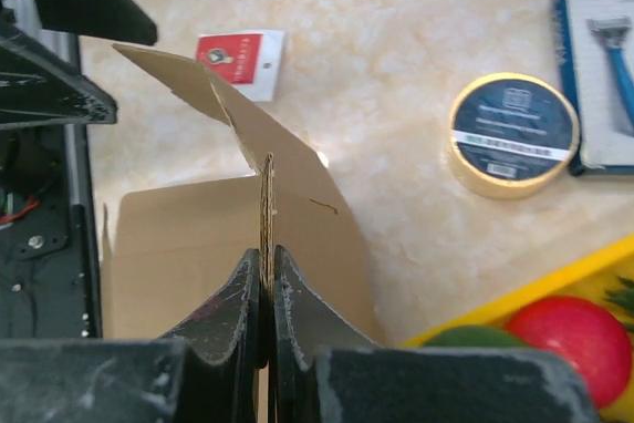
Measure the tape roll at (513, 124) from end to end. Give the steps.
Real size ~ 11.0 cm
Edges: (513, 73), (513, 198)
Size in pixels = 198 - 73 = 125 px
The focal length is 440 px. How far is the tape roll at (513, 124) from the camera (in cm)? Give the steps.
Distance = focal length * real size / size in pixels = 440 * 11.0 / 125 = 38.7 cm
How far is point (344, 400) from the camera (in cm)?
3.1
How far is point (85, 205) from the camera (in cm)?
49.0
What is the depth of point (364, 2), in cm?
48.2
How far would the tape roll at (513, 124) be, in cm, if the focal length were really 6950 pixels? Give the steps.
Distance = focal length * real size / size in pixels = 6950 * 11.0 / 125 = 611.6 cm
